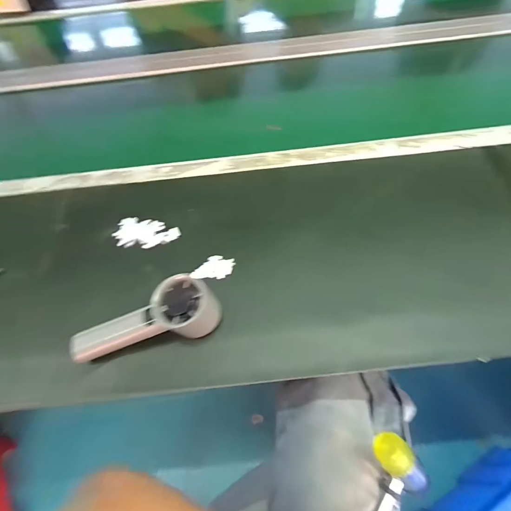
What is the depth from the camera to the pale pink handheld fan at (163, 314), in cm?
33.7
